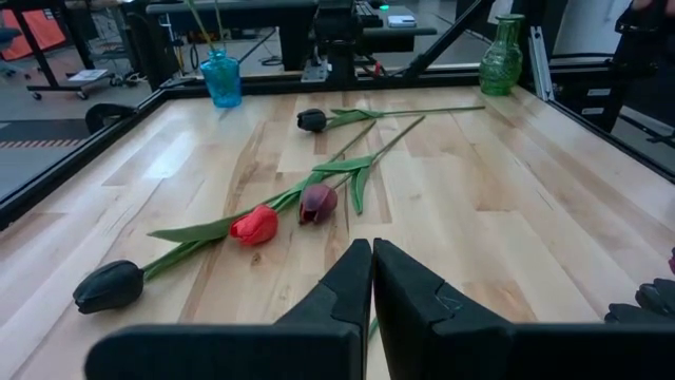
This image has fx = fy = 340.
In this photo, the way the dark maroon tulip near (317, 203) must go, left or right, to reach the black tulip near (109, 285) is left.
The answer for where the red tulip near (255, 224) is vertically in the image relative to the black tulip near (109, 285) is up.
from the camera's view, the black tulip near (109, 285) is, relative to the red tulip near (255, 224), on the left.
